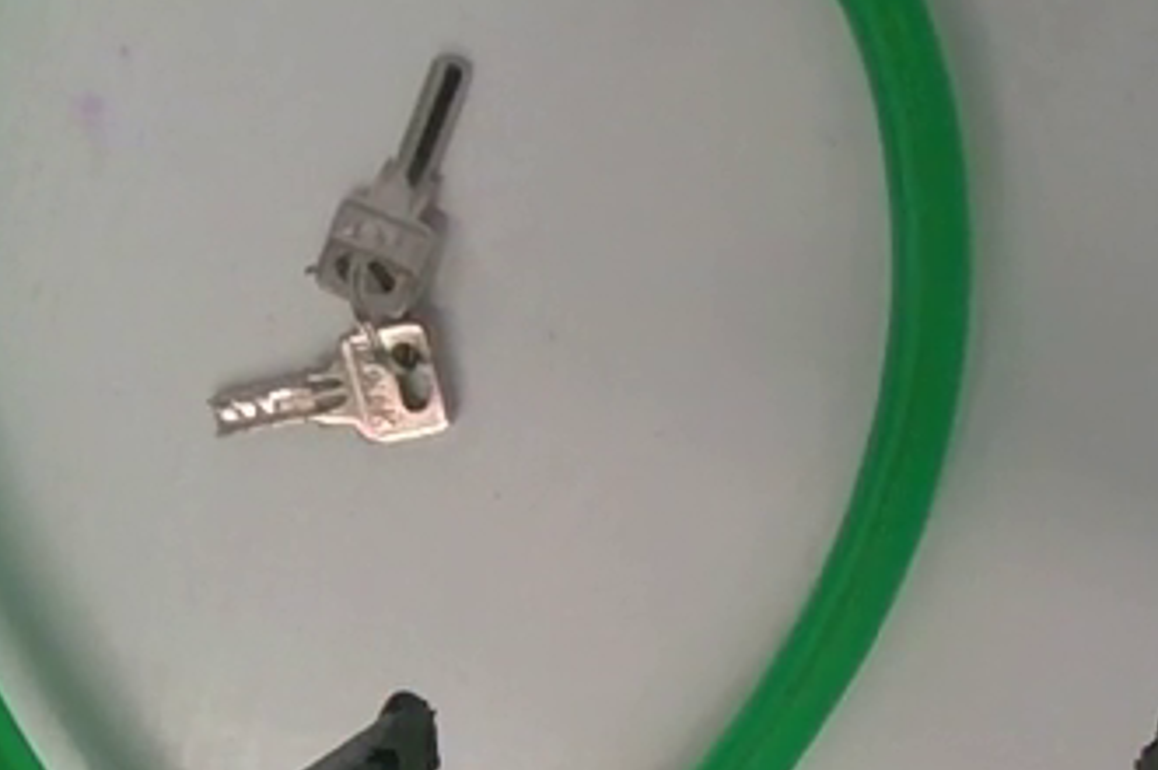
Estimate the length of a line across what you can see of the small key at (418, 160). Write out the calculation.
Actual size ≈ 4.4 cm
Edges: (356, 316), (460, 56)
Size in the image = sqrt((460 - 356)^2 + (316 - 56)^2) = 280 px
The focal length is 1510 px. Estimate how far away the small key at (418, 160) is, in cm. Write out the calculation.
Distance = focal length * actual size / size in the image = 1510 * 4.4 / 280 = 23.7 cm
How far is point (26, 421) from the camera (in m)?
0.250
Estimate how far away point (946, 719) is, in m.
0.241
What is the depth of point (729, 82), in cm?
23.4
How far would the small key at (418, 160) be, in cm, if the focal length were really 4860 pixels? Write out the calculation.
Distance = focal length * actual size / size in the image = 4860 * 4.4 / 280 = 76.4 cm
